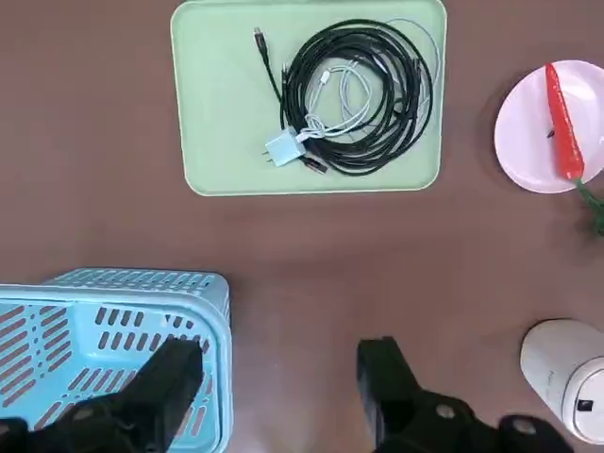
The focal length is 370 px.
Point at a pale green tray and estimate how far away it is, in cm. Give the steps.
Position in the image: (226, 112)
Edge pixels: (176, 98), (443, 98)
Size in the image = 443 - 176 = 267 px
Actual size ~ 38.3 cm
Depth = focal length * actual size / size in the image = 370 * 38.3 / 267 = 53.1 cm
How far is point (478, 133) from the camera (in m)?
0.54
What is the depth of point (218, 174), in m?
0.55
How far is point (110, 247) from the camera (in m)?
0.58
